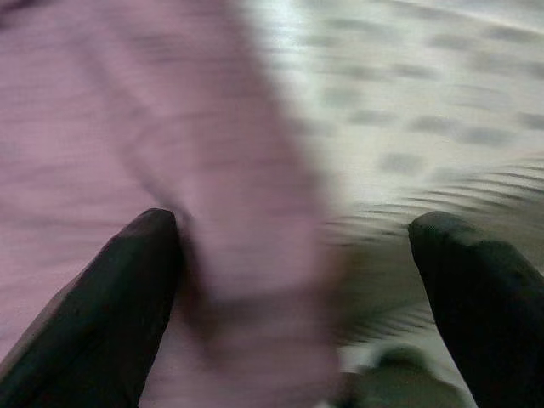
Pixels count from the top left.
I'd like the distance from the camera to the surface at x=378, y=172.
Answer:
0.107 m
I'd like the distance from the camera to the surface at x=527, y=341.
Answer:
0.059 m
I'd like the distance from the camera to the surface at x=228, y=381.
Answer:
0.089 m
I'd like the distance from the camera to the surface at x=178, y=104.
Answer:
0.102 m
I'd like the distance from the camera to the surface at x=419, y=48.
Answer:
0.118 m
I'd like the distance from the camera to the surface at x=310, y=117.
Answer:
0.113 m
